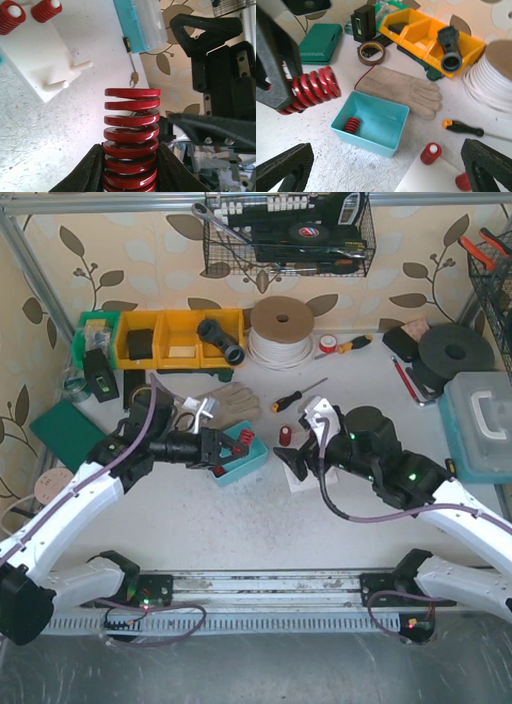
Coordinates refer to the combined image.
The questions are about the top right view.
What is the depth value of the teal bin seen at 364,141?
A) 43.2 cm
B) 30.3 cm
B)
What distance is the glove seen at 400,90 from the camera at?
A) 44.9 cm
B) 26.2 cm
A)
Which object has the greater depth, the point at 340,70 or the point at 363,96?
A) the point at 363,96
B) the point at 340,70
B)
